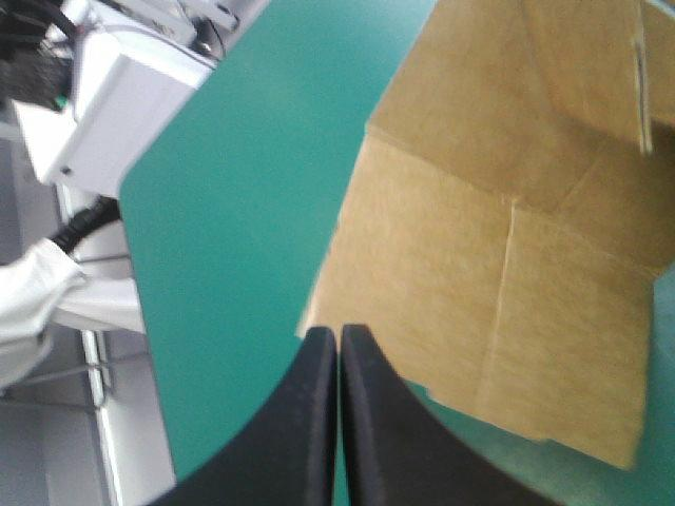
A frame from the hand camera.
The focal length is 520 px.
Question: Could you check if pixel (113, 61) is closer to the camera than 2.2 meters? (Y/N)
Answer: Y

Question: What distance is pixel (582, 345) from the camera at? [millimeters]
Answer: 273 millimeters

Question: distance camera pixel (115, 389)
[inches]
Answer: 72.5 inches

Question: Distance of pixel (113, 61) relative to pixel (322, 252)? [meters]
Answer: 0.762 meters

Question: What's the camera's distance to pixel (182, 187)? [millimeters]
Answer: 563 millimeters

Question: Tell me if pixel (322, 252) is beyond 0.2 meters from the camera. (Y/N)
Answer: Y

